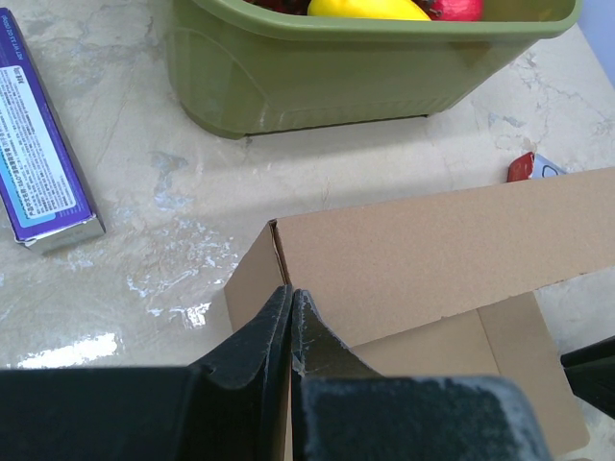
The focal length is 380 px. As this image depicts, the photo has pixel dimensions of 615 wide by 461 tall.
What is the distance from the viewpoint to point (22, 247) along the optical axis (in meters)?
0.277

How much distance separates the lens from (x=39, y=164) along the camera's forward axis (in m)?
0.261

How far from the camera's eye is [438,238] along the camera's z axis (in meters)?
0.185

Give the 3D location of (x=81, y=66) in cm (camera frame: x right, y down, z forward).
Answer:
(-21.0, -15.1, 33.4)

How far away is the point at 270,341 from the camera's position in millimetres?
90

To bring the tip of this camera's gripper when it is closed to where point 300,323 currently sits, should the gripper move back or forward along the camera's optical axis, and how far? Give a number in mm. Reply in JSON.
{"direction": "back", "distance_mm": 45}

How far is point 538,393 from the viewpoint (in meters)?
0.375

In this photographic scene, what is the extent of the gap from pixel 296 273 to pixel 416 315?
57 mm

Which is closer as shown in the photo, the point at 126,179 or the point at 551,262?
the point at 551,262

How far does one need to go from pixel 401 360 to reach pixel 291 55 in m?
0.278

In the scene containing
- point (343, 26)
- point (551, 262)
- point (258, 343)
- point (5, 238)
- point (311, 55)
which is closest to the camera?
point (258, 343)

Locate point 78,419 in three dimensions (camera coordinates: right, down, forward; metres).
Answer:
(-0.019, 0.015, 0.030)

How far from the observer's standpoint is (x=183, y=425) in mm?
32

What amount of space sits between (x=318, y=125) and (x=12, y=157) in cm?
25.1

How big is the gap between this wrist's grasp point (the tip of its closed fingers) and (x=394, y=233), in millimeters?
61

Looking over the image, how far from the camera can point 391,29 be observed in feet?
0.784

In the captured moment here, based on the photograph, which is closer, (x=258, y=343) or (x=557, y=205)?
(x=258, y=343)

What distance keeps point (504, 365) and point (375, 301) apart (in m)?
0.301

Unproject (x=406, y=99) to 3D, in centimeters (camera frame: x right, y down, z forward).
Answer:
(9.4, -13.5, 37.4)

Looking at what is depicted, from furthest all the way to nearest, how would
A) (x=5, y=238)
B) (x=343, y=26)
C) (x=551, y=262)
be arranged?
(x=5, y=238) > (x=343, y=26) > (x=551, y=262)

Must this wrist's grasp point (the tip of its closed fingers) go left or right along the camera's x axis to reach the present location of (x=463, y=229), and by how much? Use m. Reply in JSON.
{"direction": "right", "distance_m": 0.085}

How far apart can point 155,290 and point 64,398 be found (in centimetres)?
29.0

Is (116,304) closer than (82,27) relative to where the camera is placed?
Yes

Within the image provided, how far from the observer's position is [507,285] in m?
0.187

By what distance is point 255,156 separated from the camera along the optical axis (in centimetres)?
36.7

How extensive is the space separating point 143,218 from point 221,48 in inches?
6.05

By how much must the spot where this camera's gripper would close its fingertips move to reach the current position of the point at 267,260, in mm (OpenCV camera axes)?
(-14, -12, 30)
